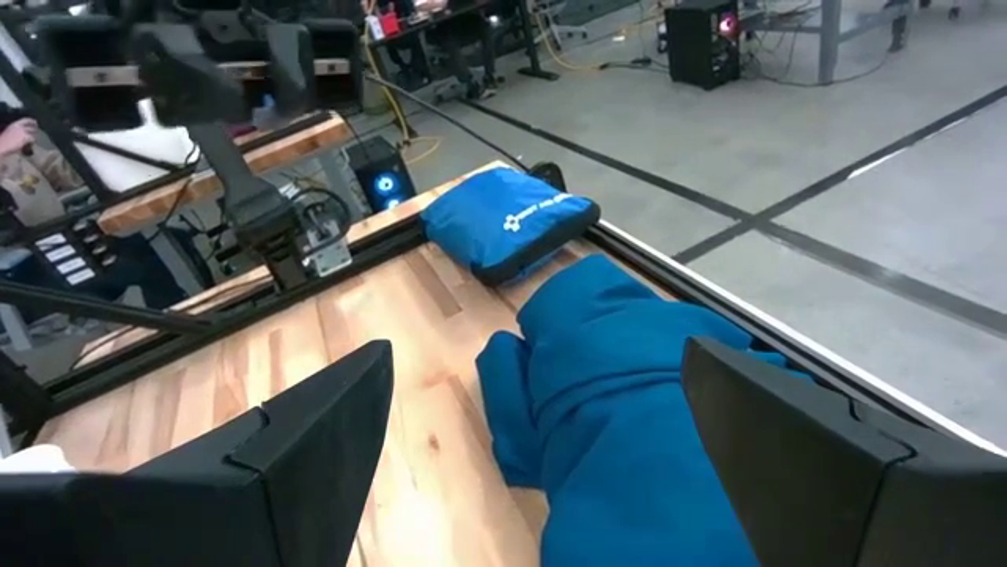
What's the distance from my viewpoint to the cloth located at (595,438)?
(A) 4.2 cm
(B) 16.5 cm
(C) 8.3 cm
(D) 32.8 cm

D

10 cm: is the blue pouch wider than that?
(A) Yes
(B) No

A

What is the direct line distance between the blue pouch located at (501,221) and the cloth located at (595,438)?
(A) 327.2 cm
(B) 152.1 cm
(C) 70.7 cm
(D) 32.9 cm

D

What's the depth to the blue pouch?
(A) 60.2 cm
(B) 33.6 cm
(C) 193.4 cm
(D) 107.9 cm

A

